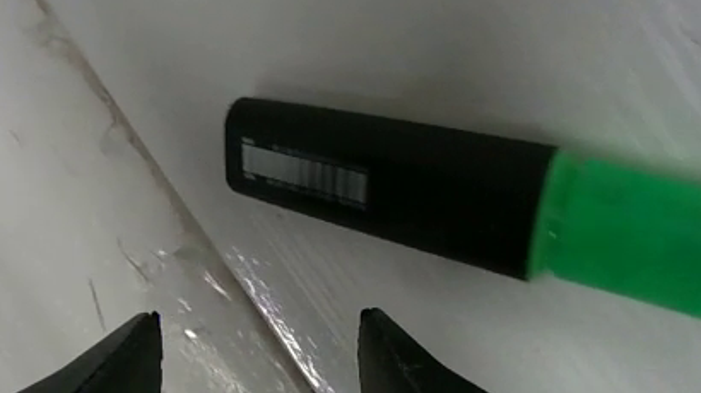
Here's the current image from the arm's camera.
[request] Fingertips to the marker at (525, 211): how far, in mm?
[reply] 61
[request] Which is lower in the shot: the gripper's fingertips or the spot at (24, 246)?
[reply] the gripper's fingertips
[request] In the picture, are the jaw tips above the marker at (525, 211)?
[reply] no
